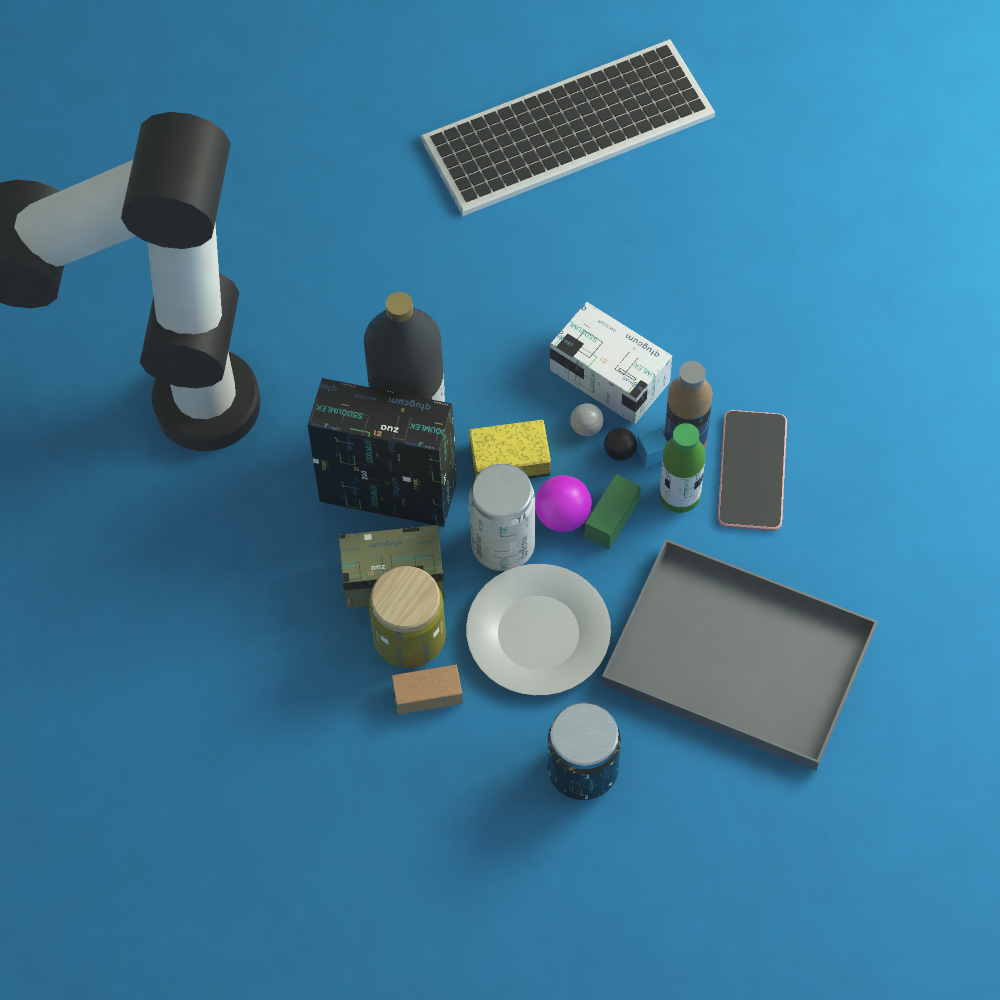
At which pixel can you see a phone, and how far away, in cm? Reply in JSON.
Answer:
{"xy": [752, 470], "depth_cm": 314.9}

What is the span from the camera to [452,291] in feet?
10.76

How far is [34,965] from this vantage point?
2887 millimetres

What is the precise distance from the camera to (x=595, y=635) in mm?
3049

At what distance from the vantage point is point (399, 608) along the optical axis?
2.96m

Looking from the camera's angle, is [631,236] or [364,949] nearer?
[364,949]

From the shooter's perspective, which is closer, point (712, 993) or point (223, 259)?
point (712, 993)

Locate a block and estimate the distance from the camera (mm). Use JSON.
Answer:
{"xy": [612, 511], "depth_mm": 3093}

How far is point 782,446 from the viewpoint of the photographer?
316.4 cm

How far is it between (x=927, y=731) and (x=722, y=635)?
25.9cm

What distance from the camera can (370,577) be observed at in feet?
9.91

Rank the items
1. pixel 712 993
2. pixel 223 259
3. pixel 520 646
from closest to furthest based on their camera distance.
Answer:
pixel 712 993 < pixel 520 646 < pixel 223 259

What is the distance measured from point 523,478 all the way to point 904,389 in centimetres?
52.4

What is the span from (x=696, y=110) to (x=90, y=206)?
918mm

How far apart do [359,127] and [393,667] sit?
0.76 metres

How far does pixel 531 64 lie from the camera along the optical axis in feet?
11.29

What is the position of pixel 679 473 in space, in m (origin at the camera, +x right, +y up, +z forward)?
(0.208, 0.031, 3.047)

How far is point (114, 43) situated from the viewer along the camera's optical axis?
3464mm

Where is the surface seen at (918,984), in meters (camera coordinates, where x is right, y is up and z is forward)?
(0.456, -0.528, 2.864)
